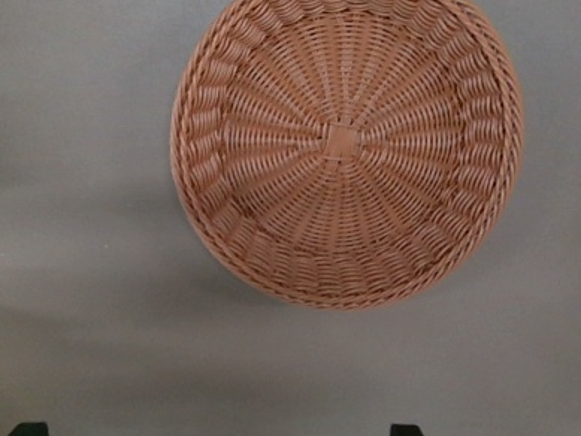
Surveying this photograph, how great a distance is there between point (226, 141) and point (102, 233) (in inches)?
6.02

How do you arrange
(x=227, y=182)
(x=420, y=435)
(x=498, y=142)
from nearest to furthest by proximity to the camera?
1. (x=420, y=435)
2. (x=498, y=142)
3. (x=227, y=182)

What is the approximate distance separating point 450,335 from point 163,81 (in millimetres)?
375

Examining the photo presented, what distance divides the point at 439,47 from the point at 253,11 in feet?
0.530

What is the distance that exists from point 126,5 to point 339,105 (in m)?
0.206

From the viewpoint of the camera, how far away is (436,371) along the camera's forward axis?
602 mm

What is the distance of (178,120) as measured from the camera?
47.9 centimetres

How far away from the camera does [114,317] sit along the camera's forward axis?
575 mm

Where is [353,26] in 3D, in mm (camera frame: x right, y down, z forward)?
(53, -164, 507)

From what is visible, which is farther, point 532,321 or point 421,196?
point 532,321

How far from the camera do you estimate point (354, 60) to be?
513mm

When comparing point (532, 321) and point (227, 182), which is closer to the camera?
point (227, 182)

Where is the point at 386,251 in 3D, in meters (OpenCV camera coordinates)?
(0.090, 0.032, 0.551)

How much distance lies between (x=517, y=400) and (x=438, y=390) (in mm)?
86

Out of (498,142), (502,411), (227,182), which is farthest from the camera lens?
(502,411)

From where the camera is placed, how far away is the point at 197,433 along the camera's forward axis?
0.611 meters

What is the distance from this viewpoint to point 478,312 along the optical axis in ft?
1.926

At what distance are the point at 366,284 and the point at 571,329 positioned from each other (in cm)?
23.0

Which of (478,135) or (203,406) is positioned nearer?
(478,135)

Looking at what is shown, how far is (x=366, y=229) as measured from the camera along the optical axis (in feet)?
1.805

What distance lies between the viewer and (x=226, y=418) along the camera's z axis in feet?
1.993

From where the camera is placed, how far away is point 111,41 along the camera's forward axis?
1.683ft

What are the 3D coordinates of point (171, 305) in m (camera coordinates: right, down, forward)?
(-0.120, 0.088, 0.575)
